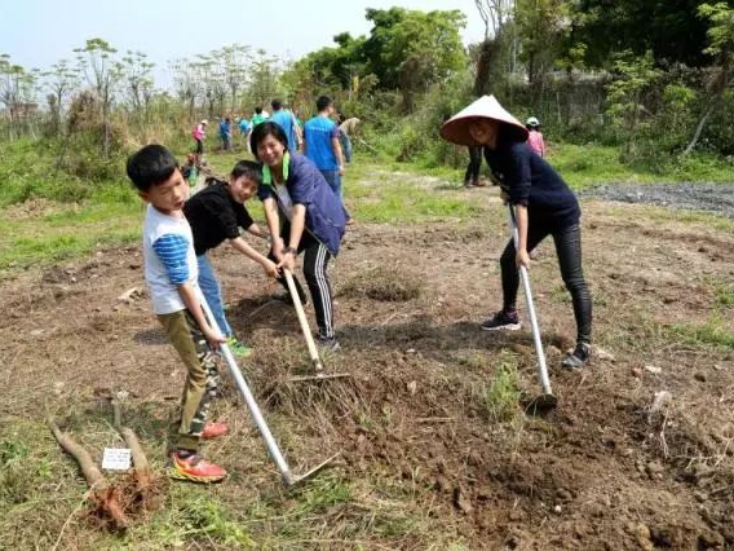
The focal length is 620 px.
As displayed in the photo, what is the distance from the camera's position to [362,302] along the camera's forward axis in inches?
194

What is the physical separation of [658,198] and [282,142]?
23.9ft

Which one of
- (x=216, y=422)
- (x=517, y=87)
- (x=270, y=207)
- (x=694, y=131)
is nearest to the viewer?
(x=216, y=422)

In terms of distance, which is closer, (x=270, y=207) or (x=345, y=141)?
(x=270, y=207)

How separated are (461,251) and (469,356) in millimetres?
2776

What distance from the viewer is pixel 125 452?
2.91 m

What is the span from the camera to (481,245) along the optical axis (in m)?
6.66

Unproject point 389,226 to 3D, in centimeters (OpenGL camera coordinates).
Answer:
(28, 60, -766)

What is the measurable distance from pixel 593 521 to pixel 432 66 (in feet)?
67.7

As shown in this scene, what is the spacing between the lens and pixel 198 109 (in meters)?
24.7

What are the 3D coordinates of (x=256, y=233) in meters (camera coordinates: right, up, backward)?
(-0.74, 0.28, -4.19)

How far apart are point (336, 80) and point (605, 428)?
24499 millimetres

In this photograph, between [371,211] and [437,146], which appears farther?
[437,146]

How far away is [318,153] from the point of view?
710 cm

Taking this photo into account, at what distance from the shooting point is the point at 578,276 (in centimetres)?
361

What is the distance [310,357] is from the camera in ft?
11.5

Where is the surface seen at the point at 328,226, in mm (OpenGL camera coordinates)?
(-241, 307, -3941)

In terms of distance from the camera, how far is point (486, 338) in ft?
13.4

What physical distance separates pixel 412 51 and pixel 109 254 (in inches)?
798

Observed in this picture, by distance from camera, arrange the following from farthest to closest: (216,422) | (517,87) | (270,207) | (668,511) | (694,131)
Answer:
1. (517,87)
2. (694,131)
3. (270,207)
4. (216,422)
5. (668,511)

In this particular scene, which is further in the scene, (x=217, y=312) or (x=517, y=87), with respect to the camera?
(x=517, y=87)

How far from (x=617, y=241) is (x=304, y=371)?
444 centimetres

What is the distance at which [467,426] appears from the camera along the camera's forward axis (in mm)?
3128
